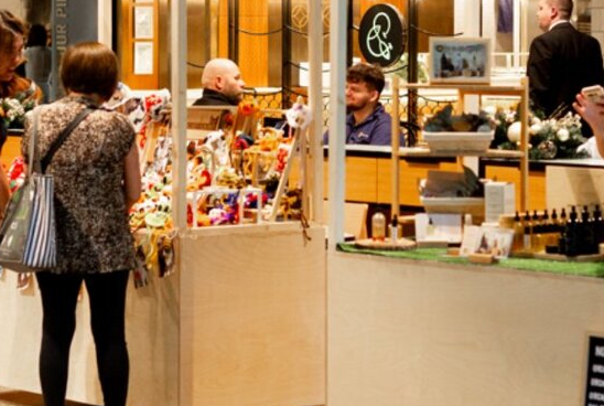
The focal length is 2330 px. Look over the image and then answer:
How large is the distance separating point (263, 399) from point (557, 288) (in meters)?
2.23

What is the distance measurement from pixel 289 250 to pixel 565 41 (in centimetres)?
365

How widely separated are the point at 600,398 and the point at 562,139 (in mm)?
3601

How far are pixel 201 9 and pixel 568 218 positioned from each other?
43.8 ft

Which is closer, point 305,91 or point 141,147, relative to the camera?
point 141,147

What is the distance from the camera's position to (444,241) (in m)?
8.21

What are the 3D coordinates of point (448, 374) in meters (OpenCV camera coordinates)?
(0.49, 0.57, 7.74)

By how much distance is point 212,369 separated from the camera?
9.06 m

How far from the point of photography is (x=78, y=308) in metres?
9.48

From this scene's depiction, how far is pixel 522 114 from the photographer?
838cm

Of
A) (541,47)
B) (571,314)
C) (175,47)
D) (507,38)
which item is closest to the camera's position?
(571,314)

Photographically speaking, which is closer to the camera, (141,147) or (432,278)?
(432,278)

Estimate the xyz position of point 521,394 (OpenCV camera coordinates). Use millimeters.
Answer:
(705, 613, 7469)

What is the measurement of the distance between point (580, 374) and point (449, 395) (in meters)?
0.60

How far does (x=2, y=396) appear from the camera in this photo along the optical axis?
404 inches

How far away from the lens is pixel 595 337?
7131 mm

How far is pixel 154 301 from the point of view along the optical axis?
903cm

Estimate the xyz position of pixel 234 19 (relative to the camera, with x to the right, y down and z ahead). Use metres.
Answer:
(-0.60, -1.63, 20.60)

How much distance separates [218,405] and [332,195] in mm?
1227

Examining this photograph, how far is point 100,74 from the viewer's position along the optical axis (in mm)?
8522

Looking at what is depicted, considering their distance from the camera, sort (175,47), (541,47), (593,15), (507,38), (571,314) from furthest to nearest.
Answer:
(507,38), (593,15), (541,47), (175,47), (571,314)

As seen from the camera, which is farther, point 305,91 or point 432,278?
point 305,91

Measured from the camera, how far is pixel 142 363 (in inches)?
360
